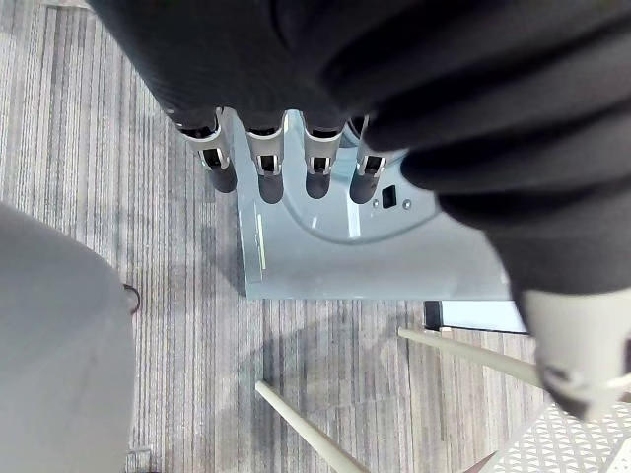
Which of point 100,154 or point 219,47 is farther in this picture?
point 100,154

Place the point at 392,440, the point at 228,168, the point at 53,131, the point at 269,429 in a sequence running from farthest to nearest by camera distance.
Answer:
the point at 392,440, the point at 269,429, the point at 53,131, the point at 228,168

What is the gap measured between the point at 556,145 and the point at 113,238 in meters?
0.631

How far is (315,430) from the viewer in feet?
1.443

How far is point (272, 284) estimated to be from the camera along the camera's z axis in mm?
510

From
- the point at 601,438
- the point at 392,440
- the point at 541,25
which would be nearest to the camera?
the point at 541,25

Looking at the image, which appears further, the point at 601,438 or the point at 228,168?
the point at 601,438

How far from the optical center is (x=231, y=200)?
0.636 metres

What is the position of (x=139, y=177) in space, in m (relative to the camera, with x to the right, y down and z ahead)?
(-0.344, -0.126, 0.558)

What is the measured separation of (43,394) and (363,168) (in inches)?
7.24

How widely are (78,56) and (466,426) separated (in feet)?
4.258

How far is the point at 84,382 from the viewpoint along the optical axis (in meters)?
0.162

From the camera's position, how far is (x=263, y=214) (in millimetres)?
540

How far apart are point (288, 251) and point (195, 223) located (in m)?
0.256

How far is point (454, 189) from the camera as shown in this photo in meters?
0.061

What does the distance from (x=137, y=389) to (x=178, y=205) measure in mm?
340

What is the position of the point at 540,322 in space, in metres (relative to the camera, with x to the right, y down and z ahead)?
(0.063, 0.023, 0.087)

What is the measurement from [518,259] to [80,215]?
0.640 m

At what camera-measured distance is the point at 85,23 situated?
0.544m

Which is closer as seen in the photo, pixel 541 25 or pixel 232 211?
pixel 541 25

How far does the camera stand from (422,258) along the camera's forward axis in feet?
0.742

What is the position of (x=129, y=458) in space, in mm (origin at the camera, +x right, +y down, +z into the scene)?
(-330, 364, 505)

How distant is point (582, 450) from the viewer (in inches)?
10.64
